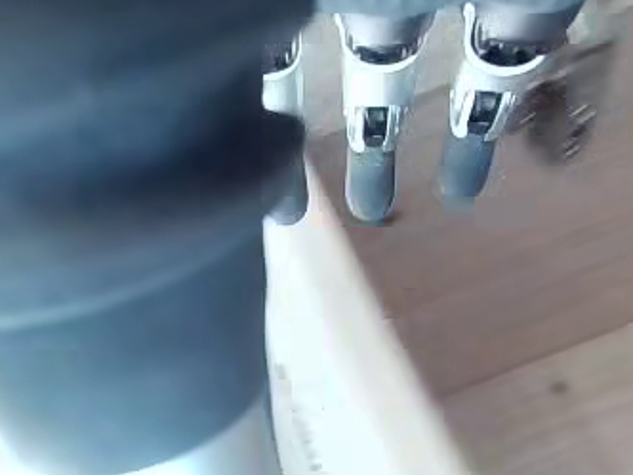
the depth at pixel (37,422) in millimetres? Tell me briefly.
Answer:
It's about 70 mm away.
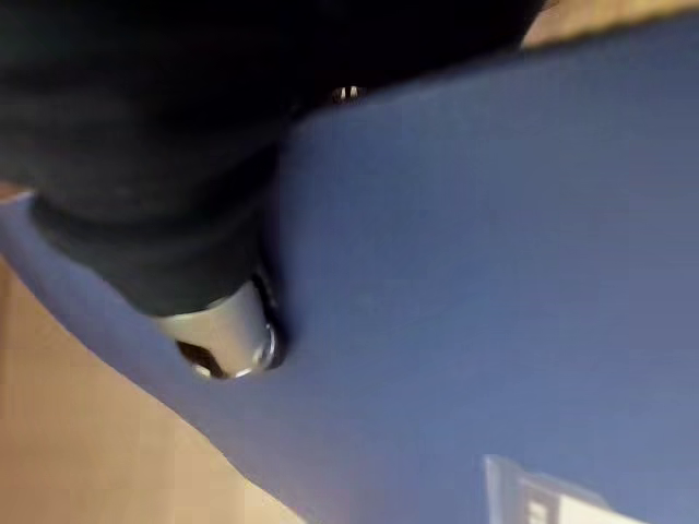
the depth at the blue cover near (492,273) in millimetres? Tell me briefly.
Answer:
It's about 68 mm away.
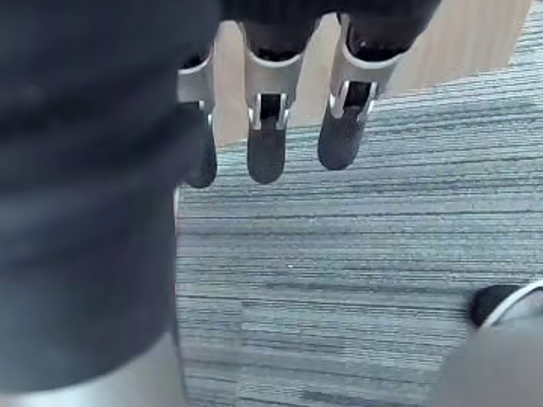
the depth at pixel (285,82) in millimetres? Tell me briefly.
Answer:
It's about 154 mm away.
